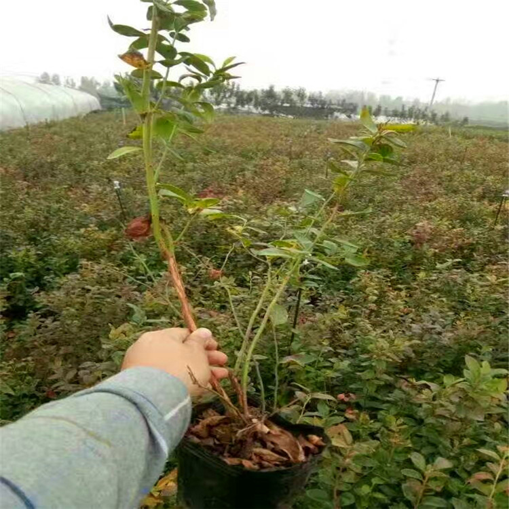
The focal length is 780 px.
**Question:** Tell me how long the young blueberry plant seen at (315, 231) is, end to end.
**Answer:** Probably 15.0in.

